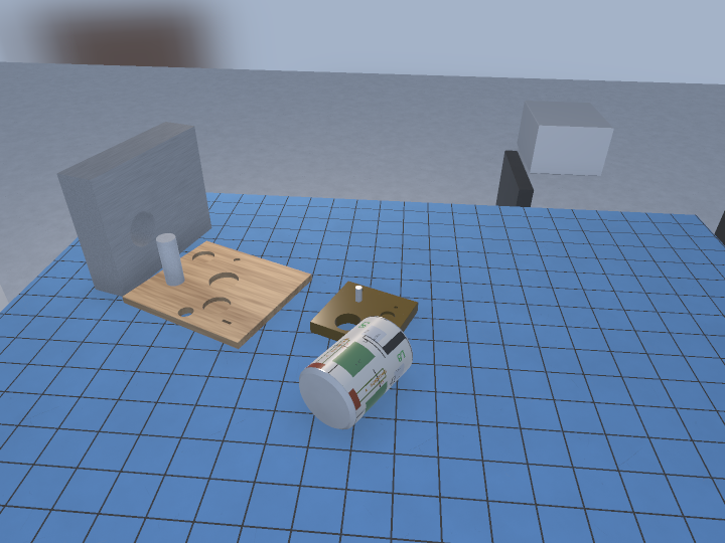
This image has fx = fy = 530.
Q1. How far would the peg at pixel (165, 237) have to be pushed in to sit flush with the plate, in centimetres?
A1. About 7 cm

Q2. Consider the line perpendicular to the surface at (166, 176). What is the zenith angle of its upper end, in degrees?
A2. About 90 deg

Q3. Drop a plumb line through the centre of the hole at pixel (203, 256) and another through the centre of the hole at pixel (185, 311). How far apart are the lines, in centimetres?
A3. About 13 cm

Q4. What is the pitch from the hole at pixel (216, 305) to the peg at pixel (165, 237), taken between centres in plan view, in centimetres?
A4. About 9 cm

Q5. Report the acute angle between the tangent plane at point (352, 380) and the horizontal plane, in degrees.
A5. About 38 deg

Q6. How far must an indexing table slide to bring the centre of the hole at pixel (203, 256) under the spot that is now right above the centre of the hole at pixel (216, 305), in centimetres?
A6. About 13 cm

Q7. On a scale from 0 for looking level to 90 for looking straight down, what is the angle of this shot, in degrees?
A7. About 34 deg

